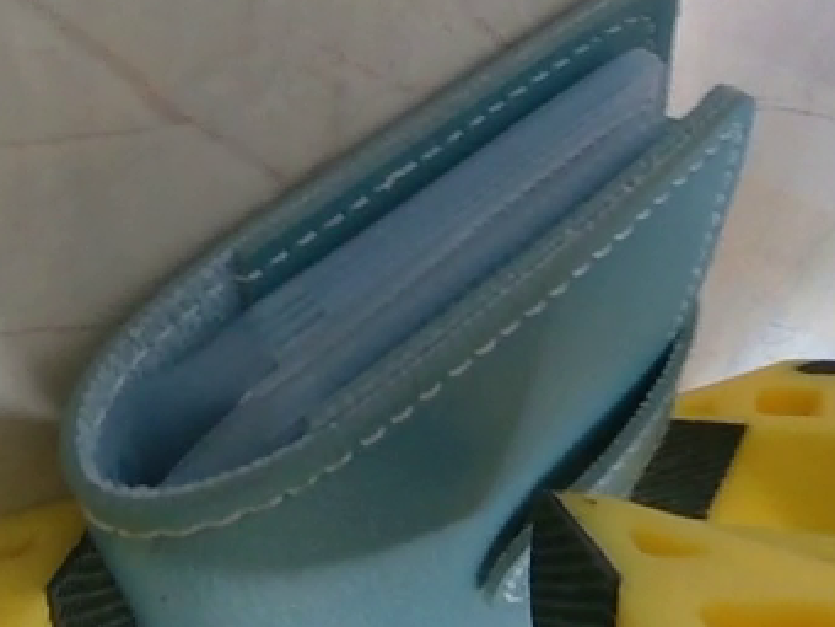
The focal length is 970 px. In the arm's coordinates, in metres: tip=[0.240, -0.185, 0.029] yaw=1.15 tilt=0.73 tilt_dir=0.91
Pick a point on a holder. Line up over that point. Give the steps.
Holder: pixel (367, 443)
Where the gripper would land: (335, 543)
Gap right in the picture ~ -0.004 m
Gap up in the picture ~ 0.023 m
Picture right, in the arm's axes = (cos(yaw), sin(yaw)) = (cos(1.15), sin(1.15)) = (0.408, 0.913)
Picture up, in the arm's axes = (-sin(yaw), cos(yaw)) = (-0.913, 0.408)
Move = gap right * picture right + gap up * picture up = -0.004 * (0.408, 0.913) + 0.023 * (-0.913, 0.408) = (-0.023, 0.006) m
Goal = tip + move = (0.240, -0.185) + (-0.023, 0.006) = (0.217, -0.179) m
Distance to move = sqrt((-0.023)**2 + 0.006**2) = 0.024 m
Lined up before the move (within 0.02 m)? 0.024 >= 0.02, so no
